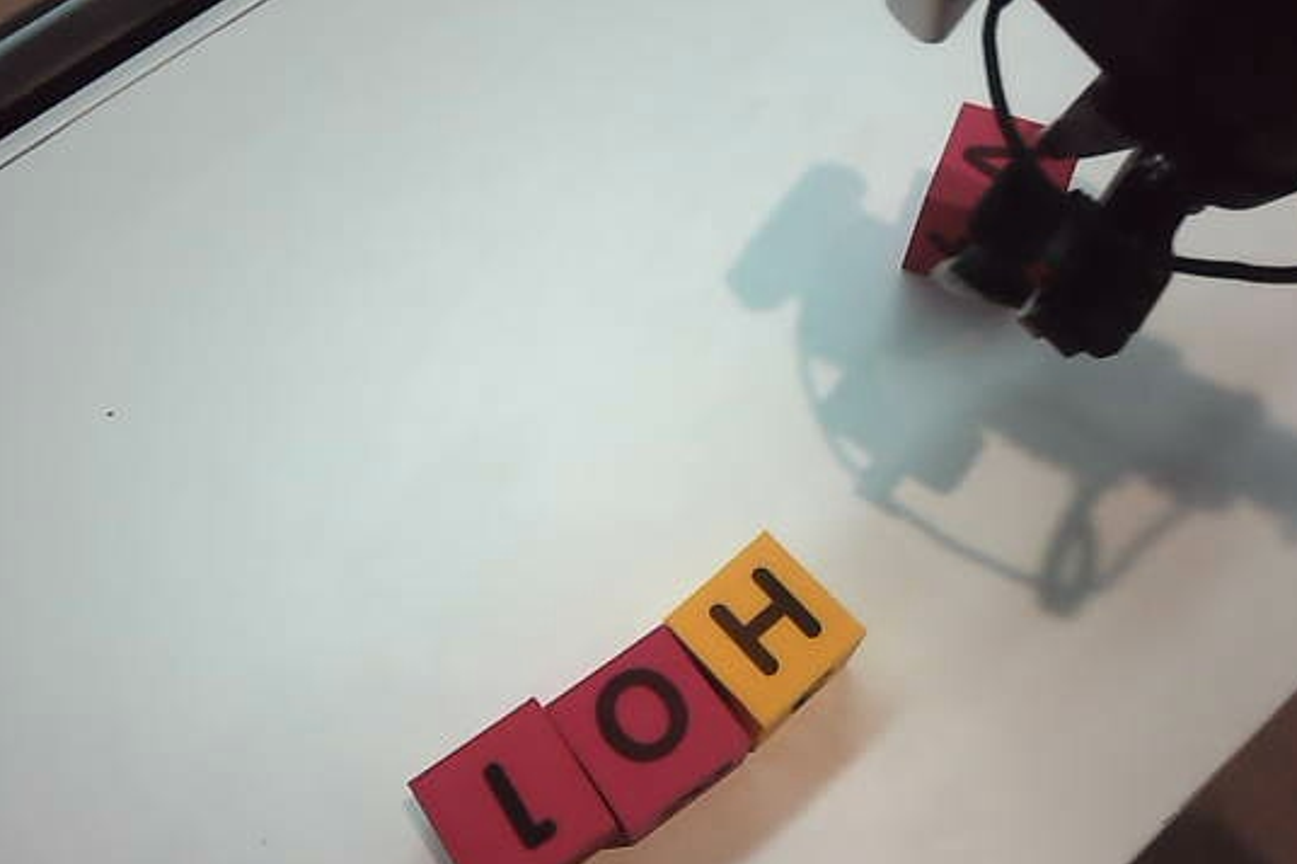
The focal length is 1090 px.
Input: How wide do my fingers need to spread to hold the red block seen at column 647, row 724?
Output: Maybe 50 millimeters.
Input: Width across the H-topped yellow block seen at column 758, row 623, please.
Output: Approximately 50 millimeters.
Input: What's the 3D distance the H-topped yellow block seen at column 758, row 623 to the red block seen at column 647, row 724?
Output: They're about 53 millimeters apart.
